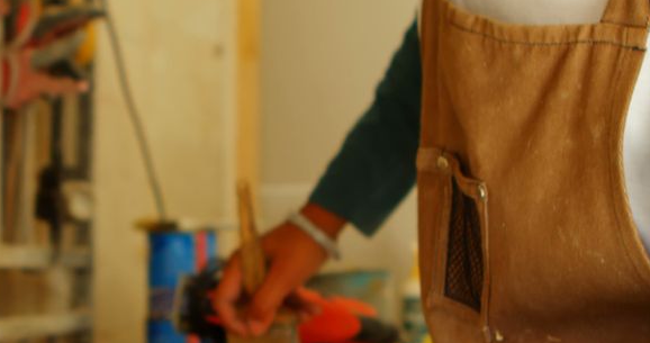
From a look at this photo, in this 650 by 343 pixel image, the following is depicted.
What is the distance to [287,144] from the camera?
3605 mm

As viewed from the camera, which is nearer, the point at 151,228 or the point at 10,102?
the point at 10,102

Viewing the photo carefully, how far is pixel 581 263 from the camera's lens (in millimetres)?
938

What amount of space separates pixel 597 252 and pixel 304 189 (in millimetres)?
2582

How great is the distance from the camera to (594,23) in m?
0.93

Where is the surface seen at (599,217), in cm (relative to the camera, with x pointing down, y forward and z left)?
(4, 92, -25)

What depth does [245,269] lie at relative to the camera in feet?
4.89

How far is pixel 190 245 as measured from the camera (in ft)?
8.16

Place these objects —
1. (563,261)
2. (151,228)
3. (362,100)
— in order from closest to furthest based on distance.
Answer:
1. (563,261)
2. (151,228)
3. (362,100)

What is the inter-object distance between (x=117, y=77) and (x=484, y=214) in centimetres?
208

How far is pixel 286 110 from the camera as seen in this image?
362 cm

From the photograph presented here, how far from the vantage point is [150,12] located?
10.5 ft

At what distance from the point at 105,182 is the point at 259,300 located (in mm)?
1494

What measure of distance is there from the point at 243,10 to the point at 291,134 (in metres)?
0.52

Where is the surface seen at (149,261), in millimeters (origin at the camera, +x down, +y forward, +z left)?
(229, 2482, 450)

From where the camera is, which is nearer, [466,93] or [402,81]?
[466,93]

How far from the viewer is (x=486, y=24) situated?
102 centimetres

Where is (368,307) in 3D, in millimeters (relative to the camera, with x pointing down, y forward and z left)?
(308, 2228, -98)

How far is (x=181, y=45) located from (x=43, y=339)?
1.40 m

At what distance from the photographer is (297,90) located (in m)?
3.60

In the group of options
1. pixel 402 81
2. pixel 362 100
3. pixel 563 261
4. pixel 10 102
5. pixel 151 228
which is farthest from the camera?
pixel 362 100

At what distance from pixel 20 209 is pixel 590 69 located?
62.6 inches
